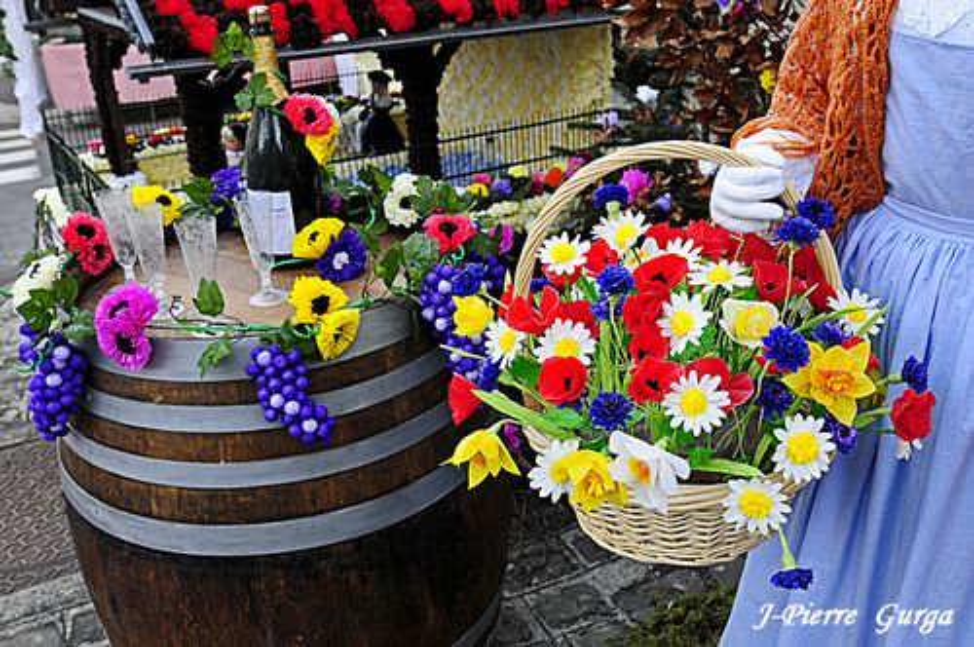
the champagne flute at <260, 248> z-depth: 198 cm
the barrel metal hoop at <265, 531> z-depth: 188 cm
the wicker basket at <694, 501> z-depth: 151 cm
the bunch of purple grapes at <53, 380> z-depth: 188 cm
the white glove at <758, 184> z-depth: 165 cm
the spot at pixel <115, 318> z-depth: 180 cm
